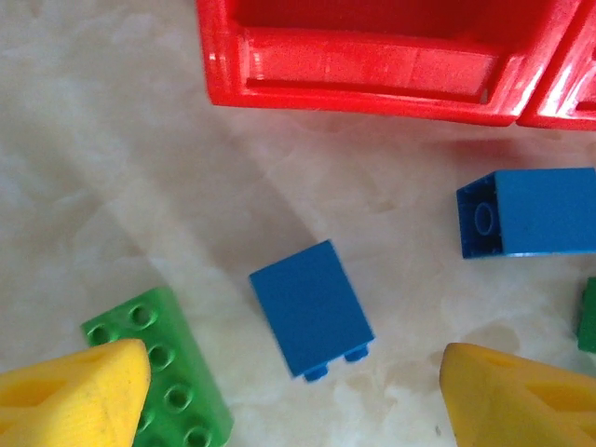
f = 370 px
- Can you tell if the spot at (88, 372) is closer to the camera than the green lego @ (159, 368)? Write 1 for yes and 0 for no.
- 1
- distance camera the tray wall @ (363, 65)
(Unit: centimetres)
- Approximately 13.2cm
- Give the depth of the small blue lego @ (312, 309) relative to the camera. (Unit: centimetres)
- Approximately 12.7cm
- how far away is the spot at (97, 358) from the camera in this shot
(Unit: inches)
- Approximately 3.1in
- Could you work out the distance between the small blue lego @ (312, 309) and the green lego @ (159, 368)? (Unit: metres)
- Approximately 0.059m
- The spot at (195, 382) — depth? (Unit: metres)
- Approximately 0.134m
